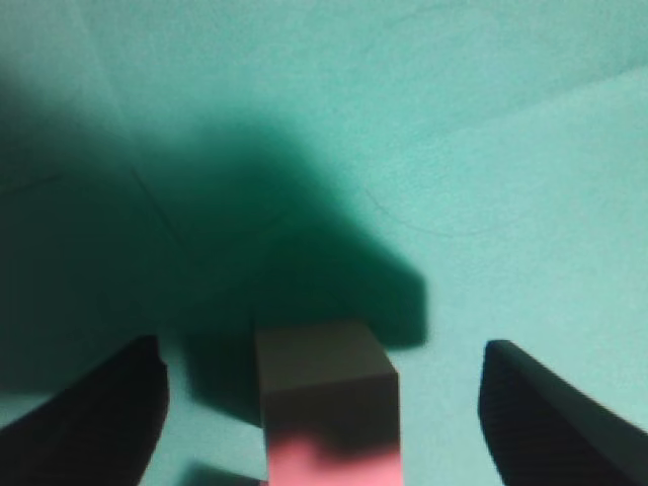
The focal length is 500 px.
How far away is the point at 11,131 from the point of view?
112mm

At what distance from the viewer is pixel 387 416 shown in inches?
4.30

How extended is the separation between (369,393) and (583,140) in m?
0.09

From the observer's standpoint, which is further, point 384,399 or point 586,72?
point 586,72

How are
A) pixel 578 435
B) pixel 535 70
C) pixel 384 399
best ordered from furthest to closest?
pixel 535 70 > pixel 384 399 > pixel 578 435

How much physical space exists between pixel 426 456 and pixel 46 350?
11.3cm

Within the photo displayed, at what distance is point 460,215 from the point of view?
0.446 feet

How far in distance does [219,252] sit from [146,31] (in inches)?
2.12

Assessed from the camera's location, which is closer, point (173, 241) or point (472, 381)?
point (173, 241)

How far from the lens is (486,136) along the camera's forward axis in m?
0.13

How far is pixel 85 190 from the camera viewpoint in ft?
0.39

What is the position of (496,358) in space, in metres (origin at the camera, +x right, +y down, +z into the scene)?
(0.037, 0.029, 0.108)

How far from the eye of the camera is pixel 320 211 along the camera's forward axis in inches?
5.05

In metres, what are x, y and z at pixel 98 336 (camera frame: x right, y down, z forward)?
(-0.057, 0.028, 0.125)

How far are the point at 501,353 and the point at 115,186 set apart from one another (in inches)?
3.75

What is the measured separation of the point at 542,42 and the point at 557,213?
0.153ft

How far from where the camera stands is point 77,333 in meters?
0.12

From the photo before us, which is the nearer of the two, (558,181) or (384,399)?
(384,399)

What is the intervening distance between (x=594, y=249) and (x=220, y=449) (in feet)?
0.40

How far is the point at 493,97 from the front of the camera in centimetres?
13.0

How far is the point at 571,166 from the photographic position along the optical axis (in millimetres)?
139

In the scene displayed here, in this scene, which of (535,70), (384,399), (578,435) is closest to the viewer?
(578,435)

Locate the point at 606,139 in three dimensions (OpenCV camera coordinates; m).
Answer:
(0.078, -0.024, 0.139)
